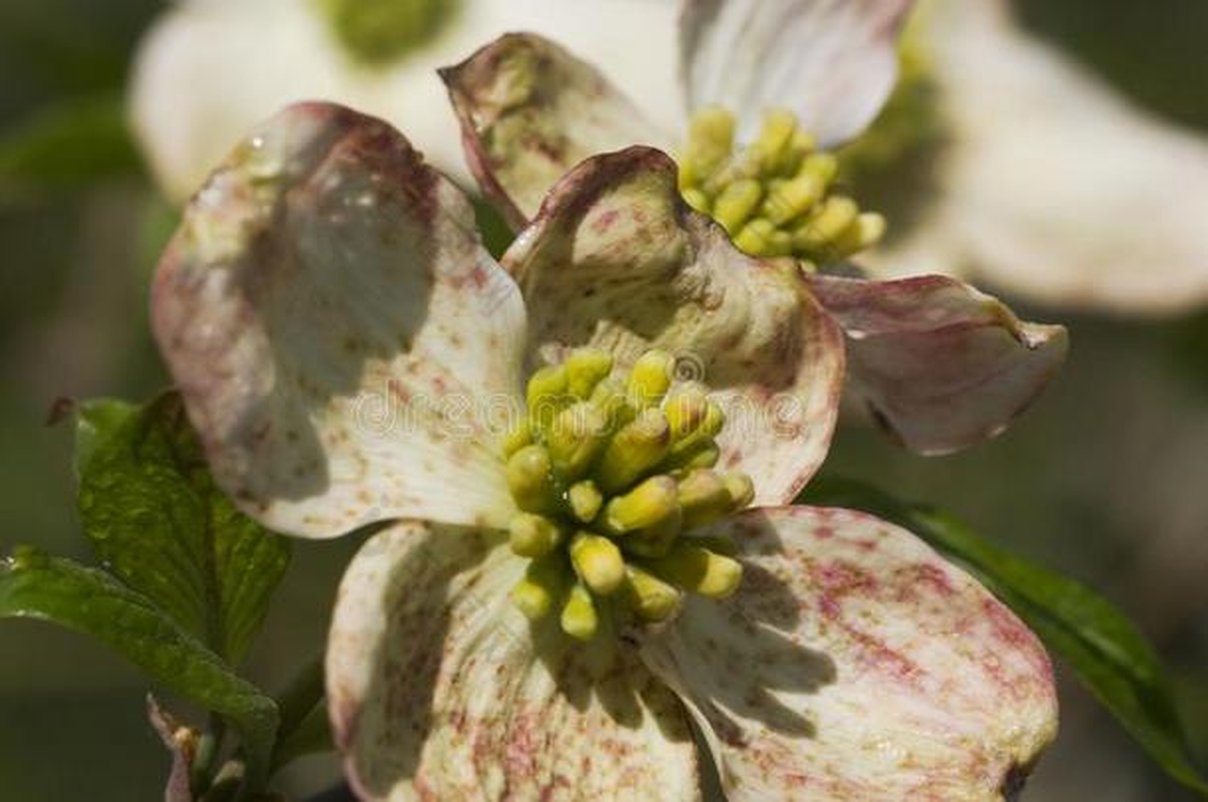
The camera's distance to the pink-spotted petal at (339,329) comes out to 6.4 in.
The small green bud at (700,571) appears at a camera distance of 6.6 in.
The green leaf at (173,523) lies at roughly 6.6 in from the camera.
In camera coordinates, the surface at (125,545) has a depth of 6.6 in.
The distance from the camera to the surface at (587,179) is 6.5 in.
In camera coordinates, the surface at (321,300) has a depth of 6.4 in.
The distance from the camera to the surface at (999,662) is 6.6 in.
